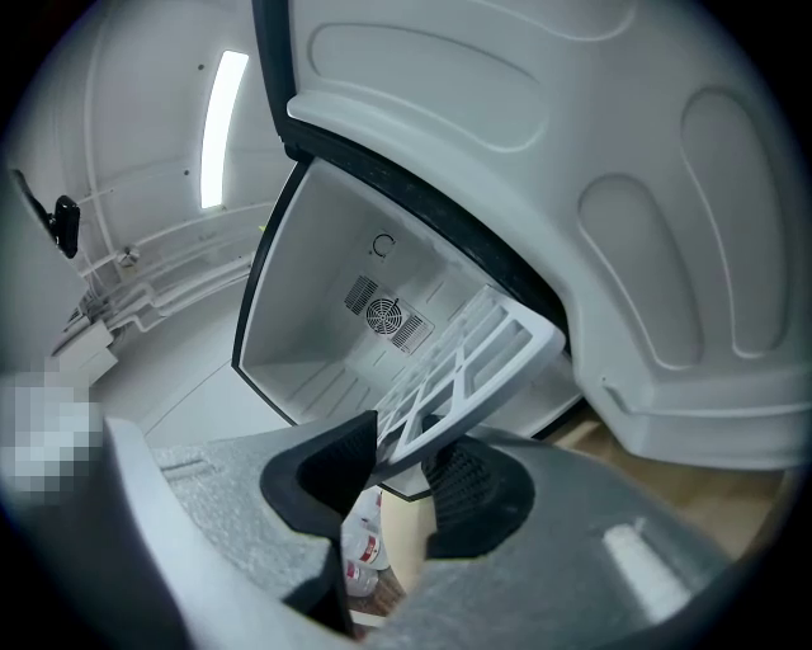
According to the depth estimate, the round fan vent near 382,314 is 415 mm from the camera.
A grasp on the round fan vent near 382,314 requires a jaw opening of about 82 mm.
